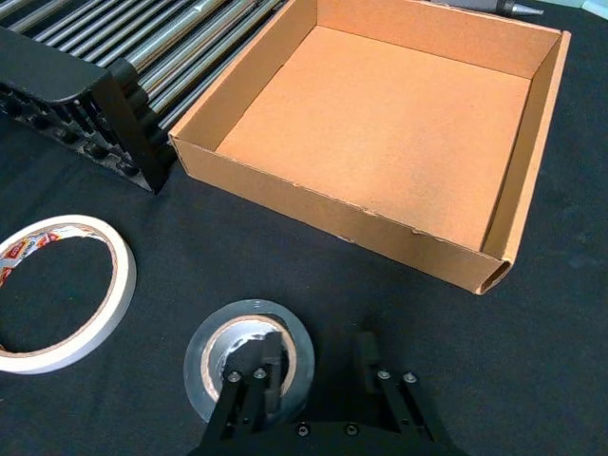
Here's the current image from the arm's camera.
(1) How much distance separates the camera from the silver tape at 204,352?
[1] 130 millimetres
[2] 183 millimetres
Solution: [2]
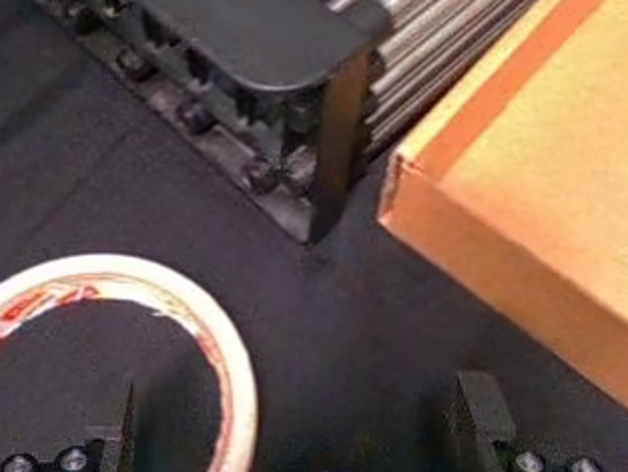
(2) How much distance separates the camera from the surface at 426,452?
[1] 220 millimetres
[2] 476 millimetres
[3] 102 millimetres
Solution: [1]
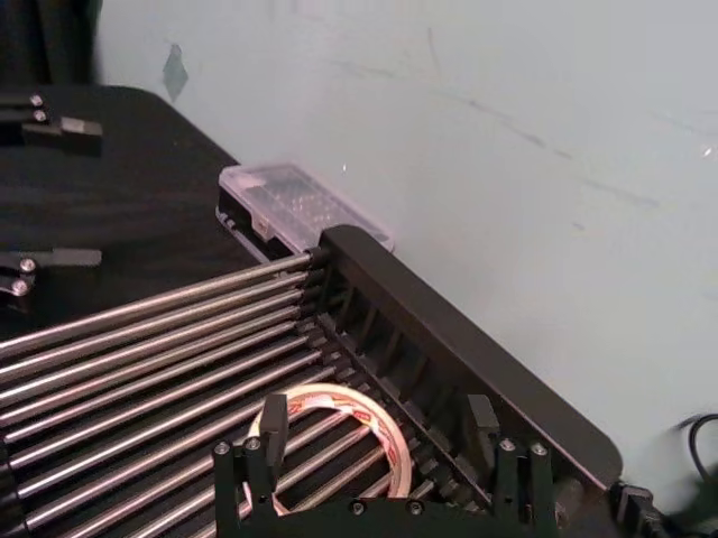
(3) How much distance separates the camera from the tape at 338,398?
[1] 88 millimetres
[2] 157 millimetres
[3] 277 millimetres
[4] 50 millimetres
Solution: [3]
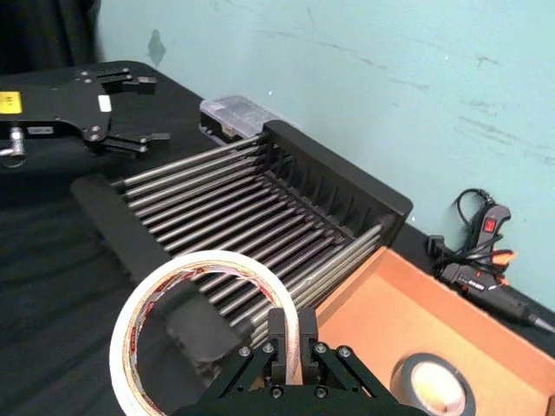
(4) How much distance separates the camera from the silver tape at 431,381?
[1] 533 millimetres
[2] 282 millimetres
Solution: [2]
